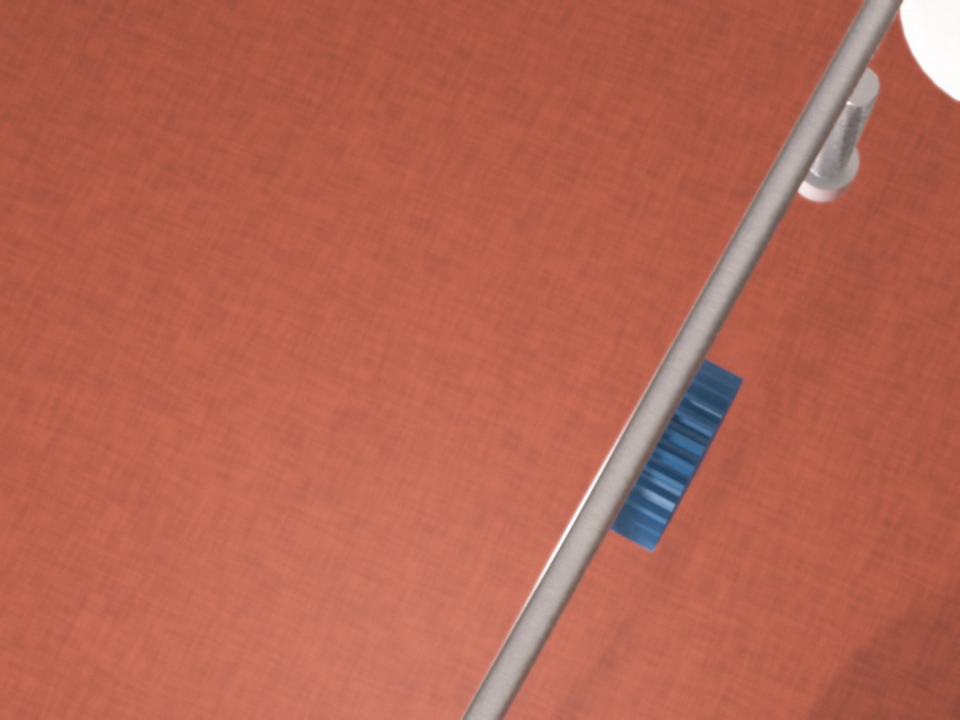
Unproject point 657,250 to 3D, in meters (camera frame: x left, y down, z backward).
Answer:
(-0.073, -0.045, -1.081)

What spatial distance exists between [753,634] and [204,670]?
0.22 meters

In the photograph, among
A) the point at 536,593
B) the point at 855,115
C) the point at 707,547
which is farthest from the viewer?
the point at 707,547

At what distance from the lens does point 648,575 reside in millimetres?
1045

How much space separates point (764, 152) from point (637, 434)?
1.607ft

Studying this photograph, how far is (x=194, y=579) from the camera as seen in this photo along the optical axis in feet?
3.42

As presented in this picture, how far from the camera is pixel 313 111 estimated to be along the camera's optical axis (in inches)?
43.09

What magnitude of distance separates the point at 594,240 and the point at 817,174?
33.8 cm

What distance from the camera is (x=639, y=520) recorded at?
0.64 metres

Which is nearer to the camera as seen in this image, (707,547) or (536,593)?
(536,593)

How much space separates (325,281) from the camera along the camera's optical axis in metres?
1.07

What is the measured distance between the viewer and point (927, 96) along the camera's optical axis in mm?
1100

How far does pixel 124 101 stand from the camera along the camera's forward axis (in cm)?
109.5

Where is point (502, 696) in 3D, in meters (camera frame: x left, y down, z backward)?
(-0.005, 0.077, -0.604)

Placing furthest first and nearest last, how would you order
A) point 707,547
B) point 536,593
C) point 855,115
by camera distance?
point 707,547 > point 855,115 > point 536,593

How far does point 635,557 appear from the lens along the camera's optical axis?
3.435 ft

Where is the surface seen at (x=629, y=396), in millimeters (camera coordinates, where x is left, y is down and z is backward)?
(-61, 15, -1064)

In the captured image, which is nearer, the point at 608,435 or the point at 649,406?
the point at 649,406

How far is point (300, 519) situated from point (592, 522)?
1.464 ft

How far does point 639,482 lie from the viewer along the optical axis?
63.8cm

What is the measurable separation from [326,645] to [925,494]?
24.7 centimetres

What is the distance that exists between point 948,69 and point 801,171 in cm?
18.5
